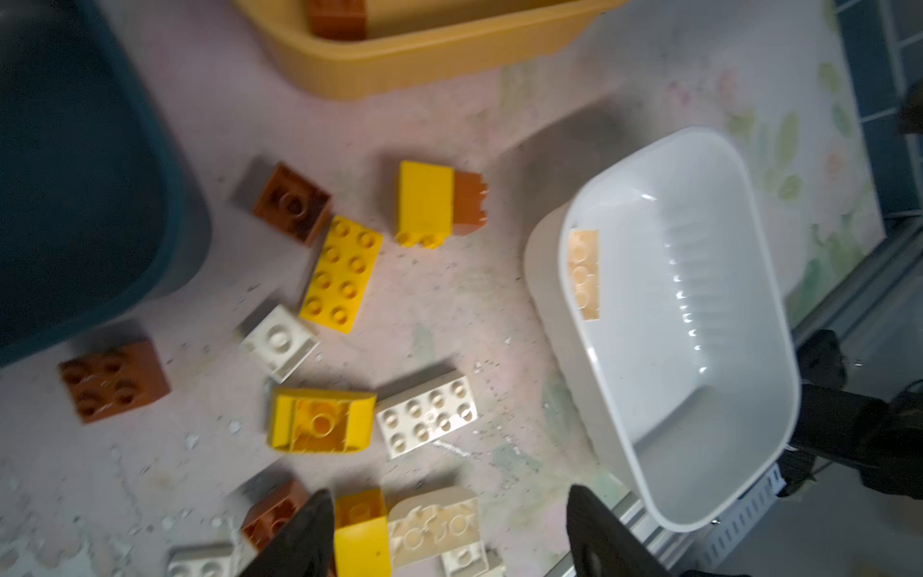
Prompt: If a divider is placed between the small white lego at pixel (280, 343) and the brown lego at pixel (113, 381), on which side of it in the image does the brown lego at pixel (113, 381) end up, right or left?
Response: Left

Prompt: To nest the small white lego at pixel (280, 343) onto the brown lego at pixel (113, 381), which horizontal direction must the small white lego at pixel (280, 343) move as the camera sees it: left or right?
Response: Left

